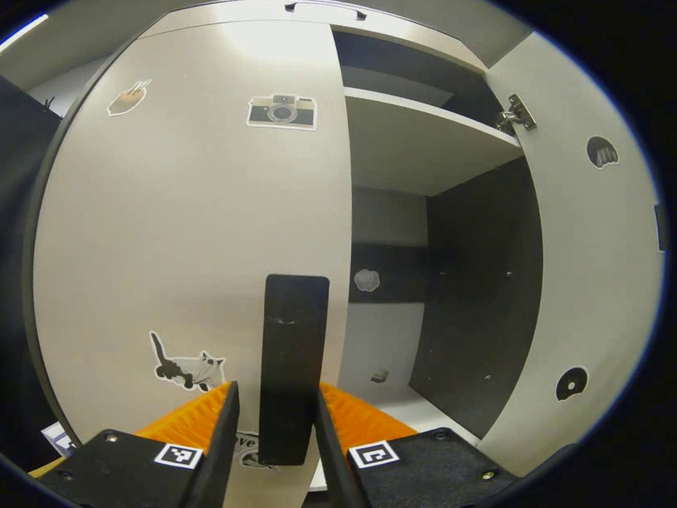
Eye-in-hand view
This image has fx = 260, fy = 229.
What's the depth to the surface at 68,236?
0.114 m
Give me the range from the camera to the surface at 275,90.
0.164 m
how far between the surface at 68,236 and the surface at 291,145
0.190 m
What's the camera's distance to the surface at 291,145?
0.161 m
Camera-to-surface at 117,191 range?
0.129 m
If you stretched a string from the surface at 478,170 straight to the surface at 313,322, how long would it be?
0.358 m
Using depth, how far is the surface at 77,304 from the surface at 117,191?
0.104 m
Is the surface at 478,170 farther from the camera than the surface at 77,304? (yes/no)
yes
